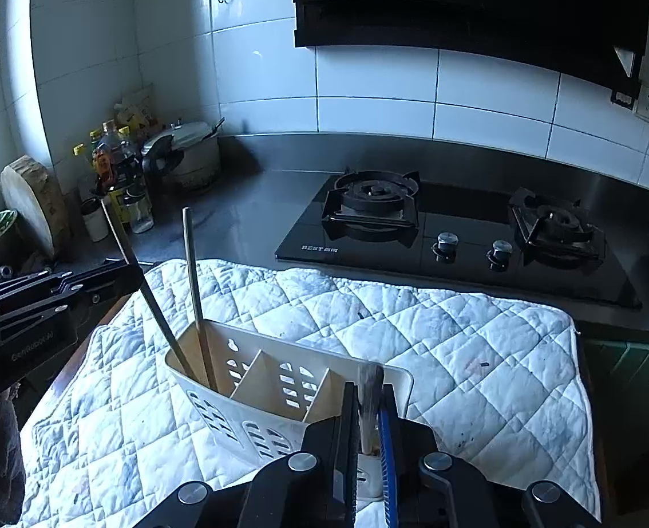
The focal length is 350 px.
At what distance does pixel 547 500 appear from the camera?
5.1 centimetres

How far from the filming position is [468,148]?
2.842ft

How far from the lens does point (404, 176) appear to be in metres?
0.82

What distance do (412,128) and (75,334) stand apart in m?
0.94

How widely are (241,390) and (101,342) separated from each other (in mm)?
347

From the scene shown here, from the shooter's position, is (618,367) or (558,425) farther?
(618,367)

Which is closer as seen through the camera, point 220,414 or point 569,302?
point 220,414

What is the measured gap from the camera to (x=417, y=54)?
786mm

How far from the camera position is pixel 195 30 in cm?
88.3

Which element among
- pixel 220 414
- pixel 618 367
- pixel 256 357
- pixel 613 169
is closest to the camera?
pixel 220 414

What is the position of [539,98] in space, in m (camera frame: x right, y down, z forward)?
(0.550, -0.463, 0.736)

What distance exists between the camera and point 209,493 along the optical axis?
0.06 meters

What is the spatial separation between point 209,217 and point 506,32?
0.85 meters

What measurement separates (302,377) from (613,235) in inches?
35.14

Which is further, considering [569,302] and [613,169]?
[613,169]

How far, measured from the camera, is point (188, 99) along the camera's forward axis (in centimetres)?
103.0

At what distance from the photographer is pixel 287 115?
3.253 feet

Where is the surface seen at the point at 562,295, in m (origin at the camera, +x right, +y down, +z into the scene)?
(0.430, 0.047, 0.533)

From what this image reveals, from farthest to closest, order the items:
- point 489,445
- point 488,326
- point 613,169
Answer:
point 613,169
point 488,326
point 489,445

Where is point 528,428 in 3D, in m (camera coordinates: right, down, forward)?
(0.229, 0.183, 0.318)

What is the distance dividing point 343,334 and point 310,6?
2.660 feet

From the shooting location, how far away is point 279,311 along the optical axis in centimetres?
51.1

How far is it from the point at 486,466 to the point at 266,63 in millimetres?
1065
